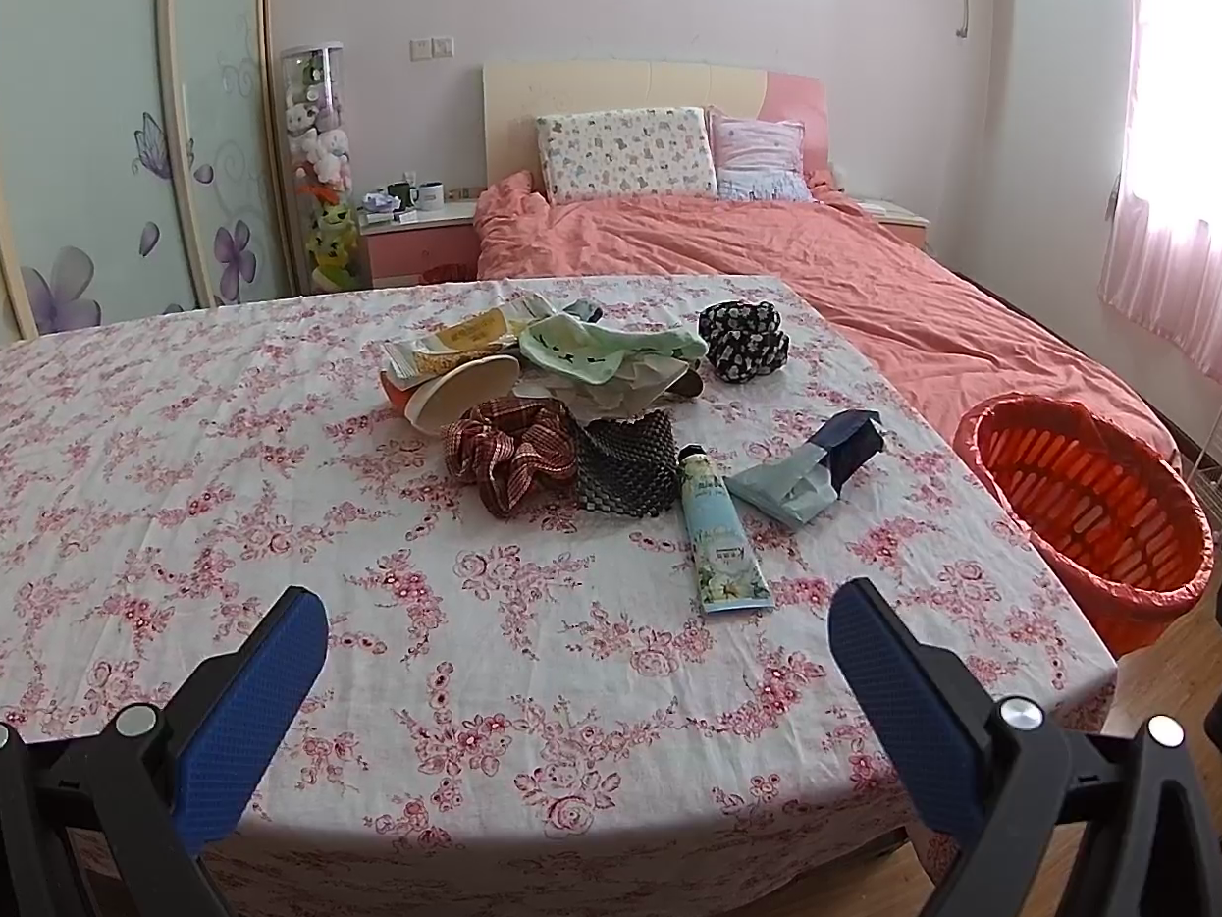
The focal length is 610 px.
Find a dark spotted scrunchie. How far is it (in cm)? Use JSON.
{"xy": [743, 340], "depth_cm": 47.0}
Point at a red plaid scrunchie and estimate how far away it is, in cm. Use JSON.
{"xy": [510, 456], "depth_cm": 34.4}
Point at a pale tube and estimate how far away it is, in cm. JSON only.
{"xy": [721, 534], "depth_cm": 31.2}
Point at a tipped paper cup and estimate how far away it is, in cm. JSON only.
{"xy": [466, 389], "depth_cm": 40.8}
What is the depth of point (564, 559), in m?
0.318
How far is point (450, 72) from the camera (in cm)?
213.9
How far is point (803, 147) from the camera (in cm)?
237.3
